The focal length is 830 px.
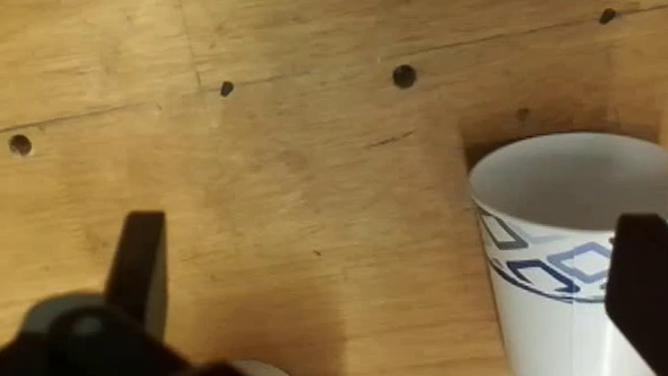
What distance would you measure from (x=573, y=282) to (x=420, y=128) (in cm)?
8.4

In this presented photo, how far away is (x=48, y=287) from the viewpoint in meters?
0.359

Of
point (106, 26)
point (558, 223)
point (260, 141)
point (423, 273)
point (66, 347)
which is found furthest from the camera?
point (423, 273)

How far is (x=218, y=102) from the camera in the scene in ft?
1.083

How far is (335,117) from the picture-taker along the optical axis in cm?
33.5

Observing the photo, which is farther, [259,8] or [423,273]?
[423,273]

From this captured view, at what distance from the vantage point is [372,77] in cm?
32.9

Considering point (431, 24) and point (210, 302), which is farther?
point (210, 302)

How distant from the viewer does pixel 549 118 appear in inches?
13.33

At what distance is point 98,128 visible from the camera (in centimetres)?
33.2

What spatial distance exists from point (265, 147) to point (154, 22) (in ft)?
0.221

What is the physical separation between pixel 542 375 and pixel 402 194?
0.085m

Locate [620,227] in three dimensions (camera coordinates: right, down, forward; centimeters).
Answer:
(5.3, 0.7, 16.5)

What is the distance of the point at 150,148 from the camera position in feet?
1.103

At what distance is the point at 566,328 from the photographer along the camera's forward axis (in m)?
0.307

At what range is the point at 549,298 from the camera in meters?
0.302

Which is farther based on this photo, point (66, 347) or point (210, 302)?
point (210, 302)

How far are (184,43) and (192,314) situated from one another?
12.1 centimetres

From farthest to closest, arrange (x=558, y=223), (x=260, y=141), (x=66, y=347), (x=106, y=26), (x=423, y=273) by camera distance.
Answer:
(x=423, y=273)
(x=260, y=141)
(x=106, y=26)
(x=558, y=223)
(x=66, y=347)

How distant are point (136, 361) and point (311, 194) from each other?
0.242 metres

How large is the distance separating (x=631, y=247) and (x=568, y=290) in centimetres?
14.0

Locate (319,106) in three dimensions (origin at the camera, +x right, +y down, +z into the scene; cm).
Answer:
(-0.6, -3.3, 33.2)

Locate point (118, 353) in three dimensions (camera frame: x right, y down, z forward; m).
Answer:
(-0.028, 0.022, 0.109)
